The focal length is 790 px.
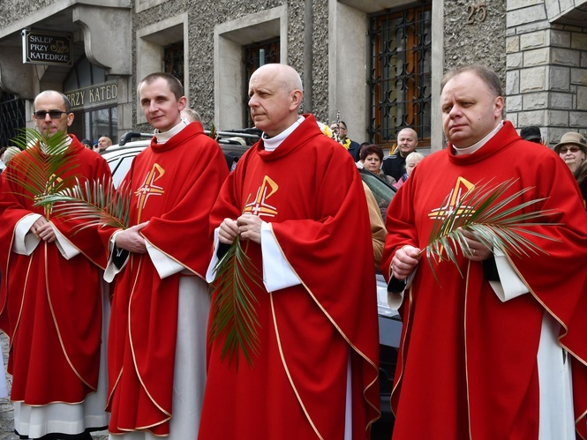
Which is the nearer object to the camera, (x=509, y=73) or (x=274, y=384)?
(x=274, y=384)

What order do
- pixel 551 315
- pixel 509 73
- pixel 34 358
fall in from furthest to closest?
pixel 509 73 > pixel 34 358 > pixel 551 315

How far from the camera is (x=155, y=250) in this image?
408 cm

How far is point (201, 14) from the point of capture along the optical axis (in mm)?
15224

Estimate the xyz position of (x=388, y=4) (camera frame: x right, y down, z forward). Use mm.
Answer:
(1433, -3237, 11824)

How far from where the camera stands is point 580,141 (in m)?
6.44

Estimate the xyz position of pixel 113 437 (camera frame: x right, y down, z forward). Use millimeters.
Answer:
(-954, 1155, 4171)

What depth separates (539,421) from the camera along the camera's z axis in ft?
9.97

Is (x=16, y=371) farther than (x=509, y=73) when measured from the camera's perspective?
No

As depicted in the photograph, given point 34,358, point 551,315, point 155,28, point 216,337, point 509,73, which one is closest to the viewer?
point 551,315

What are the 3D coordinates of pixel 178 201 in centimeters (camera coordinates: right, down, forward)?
(-62, -10, 424)

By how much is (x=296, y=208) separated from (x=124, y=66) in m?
14.8

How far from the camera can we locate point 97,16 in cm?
1722

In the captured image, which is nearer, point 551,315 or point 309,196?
point 551,315

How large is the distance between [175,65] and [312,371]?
14475 millimetres

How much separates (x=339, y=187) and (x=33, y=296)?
90.7 inches

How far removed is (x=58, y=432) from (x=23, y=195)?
1.43 m

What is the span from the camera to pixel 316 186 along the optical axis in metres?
3.62

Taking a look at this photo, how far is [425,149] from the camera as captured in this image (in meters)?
11.3

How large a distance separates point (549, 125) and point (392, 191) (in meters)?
3.97

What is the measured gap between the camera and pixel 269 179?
12.1ft

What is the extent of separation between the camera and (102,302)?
4.94 m

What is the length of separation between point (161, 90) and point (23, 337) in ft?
5.78
